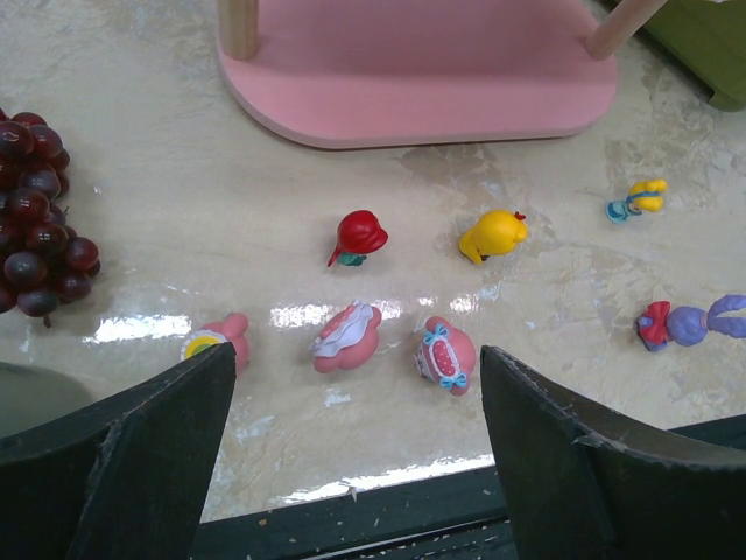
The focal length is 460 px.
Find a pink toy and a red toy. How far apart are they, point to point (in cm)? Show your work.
Pink toy: at (345, 344), depth: about 29.5 cm
Red toy: at (361, 236), depth: about 32.9 cm
Gap in the image plane: about 7.4 cm
Depth gap = 32.9 - 29.5 = 3.4 cm
Total distance = sqrt(gap in the image plane^2 + depth gap^2) = sqrt(7.4^2 + 3.4^2) = 8.1 cm
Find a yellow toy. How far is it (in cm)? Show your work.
Position in the image: (498, 230)
Edges: (469, 257), (519, 214)
Size in pixels = sqrt((519 - 469)^2 + (257 - 214)^2) = 66 px
Real size: about 5.5 cm
Depth = focal length * real size / size in pixels = 460 * 5.5 / 66 = 38.3 cm
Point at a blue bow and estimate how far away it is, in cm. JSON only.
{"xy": [441, 331], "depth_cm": 32.2}
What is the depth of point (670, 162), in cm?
49.7
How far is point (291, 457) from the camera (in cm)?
32.4
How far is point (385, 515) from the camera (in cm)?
33.3
